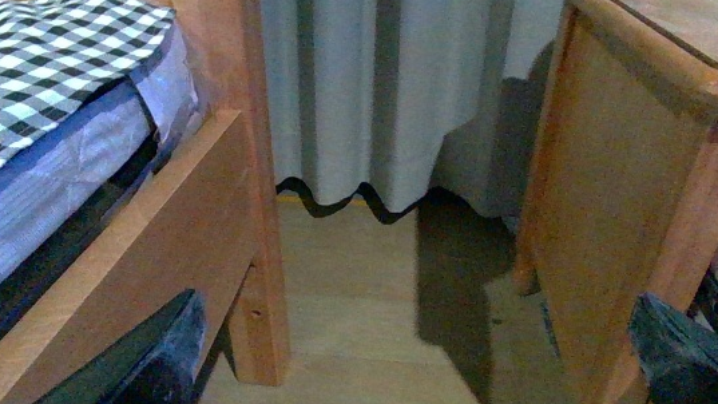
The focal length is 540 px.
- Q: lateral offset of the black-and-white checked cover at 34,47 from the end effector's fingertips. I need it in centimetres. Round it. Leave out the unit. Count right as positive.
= -22
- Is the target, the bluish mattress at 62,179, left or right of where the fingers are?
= left
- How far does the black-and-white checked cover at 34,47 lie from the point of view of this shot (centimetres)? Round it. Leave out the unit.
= 33
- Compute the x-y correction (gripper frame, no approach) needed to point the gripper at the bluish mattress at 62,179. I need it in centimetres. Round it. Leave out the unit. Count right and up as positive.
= [-18, -7]
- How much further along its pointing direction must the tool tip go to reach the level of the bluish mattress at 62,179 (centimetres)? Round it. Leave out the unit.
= 18
